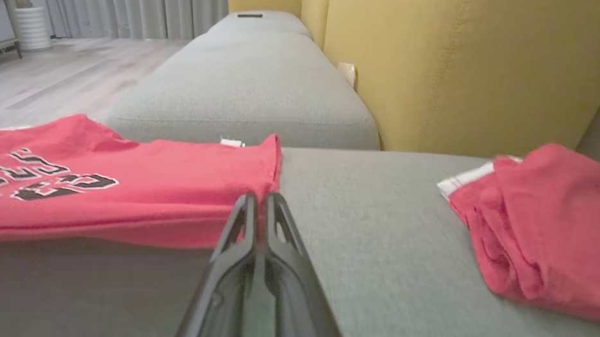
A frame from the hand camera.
The spot at (535, 315): more than 300 mm from the lens or not? Return a boolean. -> false
Out of the yellow backrest @ (476, 30) and the garment @ (102, 197), which one is the farther away? -> The yellow backrest, I'd say.
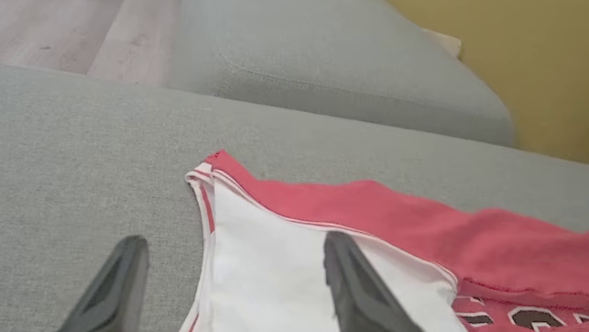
The spot at (66, 211): more than 600 mm from the lens or not? Return a boolean. -> false
Out of the spot at (243, 26) and the spot at (245, 212), which one is the farther away? -> The spot at (243, 26), I'd say.
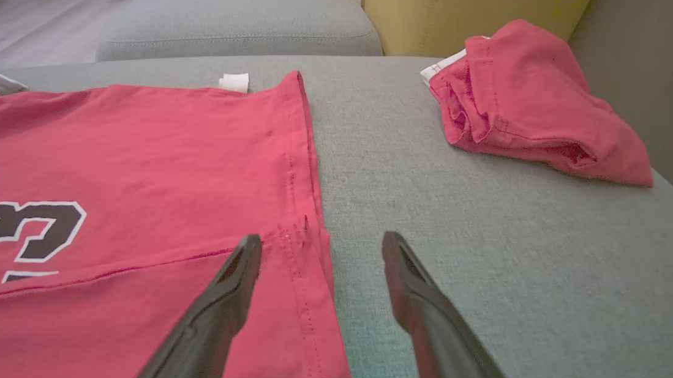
The garment @ (139, 138): more than 400 mm from the lens or not? Return a boolean. -> false
Out of the spot at (269, 367) and the spot at (109, 7), which one is the farther away? -> The spot at (109, 7), I'd say.
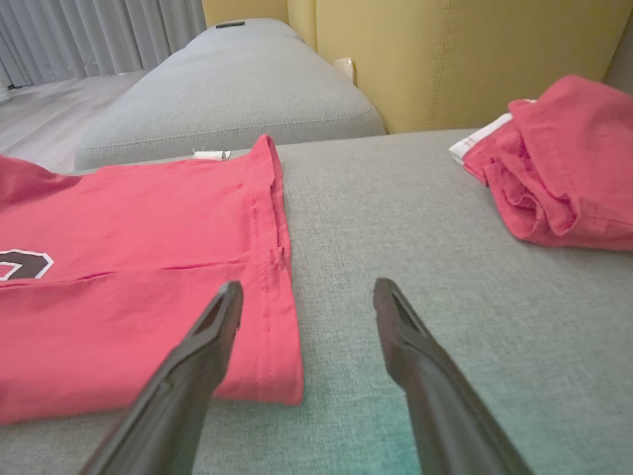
The wooden floor @ (33, 125): more than 960 mm from the lens or not? Return a boolean. -> true
Out of the spot at (341, 206) and the spot at (57, 108), which one is the farther away? -> The spot at (57, 108), I'd say.
